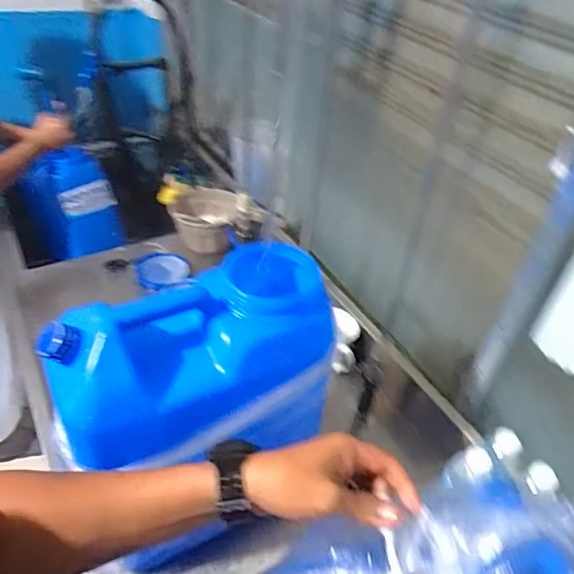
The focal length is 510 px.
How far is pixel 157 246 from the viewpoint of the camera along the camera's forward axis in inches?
48.75

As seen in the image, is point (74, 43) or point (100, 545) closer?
point (100, 545)

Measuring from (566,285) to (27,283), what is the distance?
1.114 m

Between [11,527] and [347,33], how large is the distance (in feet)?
3.640

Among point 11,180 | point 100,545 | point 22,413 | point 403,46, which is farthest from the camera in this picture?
point 22,413

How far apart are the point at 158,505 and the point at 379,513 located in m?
0.181

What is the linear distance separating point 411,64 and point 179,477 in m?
0.959

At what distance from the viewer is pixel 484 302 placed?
0.952m

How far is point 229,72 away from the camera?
1442 mm

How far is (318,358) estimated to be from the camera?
0.607 meters

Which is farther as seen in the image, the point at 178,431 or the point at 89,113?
the point at 89,113

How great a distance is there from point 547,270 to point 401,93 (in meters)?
0.599

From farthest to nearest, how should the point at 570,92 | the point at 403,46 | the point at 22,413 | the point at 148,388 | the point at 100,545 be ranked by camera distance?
the point at 22,413 > the point at 403,46 > the point at 570,92 > the point at 148,388 > the point at 100,545

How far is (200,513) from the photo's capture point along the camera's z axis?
1.372 feet

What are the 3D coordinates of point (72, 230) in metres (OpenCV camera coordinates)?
(-0.537, -0.142, 1.275)

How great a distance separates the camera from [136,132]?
60.62 inches

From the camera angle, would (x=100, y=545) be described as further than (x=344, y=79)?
No

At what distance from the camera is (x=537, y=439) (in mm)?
750

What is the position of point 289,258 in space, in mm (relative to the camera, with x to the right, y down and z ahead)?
(3, -35, 639)

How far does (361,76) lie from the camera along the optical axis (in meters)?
1.158

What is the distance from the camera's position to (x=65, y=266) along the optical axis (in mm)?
1189

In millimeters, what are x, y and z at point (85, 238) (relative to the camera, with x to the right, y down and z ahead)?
(-512, -124, 1298)

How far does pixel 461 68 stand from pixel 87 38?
925 mm
